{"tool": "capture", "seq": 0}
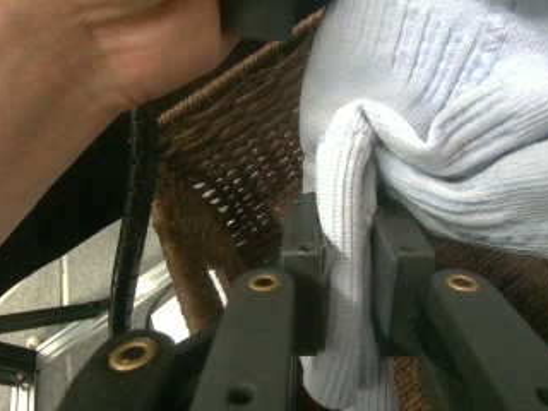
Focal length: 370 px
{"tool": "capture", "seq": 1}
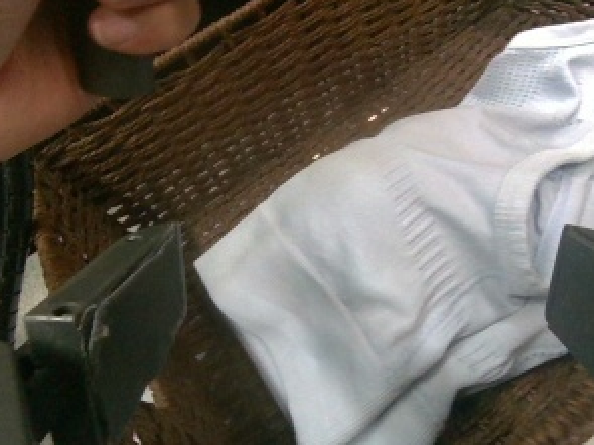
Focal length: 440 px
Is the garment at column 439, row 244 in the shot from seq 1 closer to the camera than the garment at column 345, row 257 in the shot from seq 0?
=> no
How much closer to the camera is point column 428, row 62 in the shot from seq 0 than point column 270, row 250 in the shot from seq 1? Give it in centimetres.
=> 15.2
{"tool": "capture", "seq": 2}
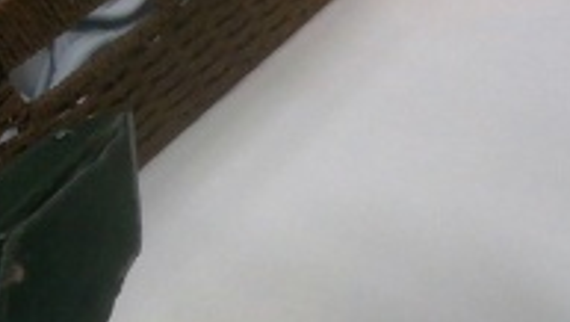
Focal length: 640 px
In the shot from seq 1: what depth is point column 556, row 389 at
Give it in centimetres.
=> 19.7
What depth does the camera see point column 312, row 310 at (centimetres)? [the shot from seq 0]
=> 7.8
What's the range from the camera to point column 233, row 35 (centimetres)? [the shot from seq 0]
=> 10.9
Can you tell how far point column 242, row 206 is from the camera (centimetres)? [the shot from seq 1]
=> 32.4
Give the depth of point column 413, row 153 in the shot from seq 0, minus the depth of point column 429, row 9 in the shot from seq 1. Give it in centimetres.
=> -24.8
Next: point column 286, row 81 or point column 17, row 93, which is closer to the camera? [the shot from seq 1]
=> point column 17, row 93
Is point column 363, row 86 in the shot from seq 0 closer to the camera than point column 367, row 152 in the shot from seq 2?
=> yes
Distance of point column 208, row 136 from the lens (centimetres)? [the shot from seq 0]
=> 25.0
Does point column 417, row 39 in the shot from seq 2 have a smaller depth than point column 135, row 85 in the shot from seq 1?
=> no
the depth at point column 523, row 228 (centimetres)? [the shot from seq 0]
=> 8.4
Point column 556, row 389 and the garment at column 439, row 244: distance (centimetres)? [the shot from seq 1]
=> 8.8
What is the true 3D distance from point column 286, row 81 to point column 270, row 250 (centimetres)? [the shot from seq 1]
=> 13.2
